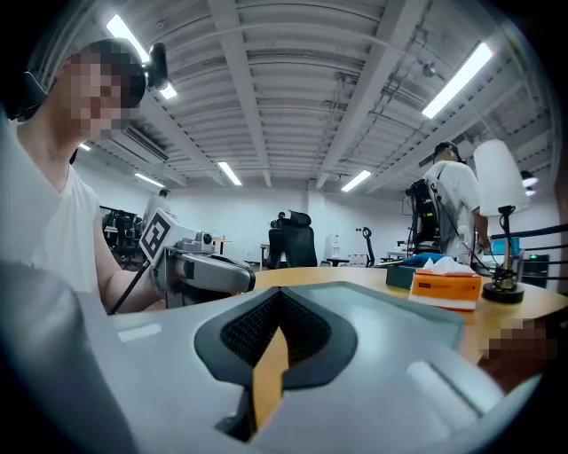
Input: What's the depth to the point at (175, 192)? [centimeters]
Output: 427.4 cm.
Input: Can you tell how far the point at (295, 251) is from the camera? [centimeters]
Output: 128.0 cm.
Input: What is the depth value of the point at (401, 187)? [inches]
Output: 150.2 in.
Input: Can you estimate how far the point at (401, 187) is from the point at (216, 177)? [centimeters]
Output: 640.4 cm.
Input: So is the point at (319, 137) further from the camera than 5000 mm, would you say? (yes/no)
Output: No.
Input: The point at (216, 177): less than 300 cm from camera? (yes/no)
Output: No.
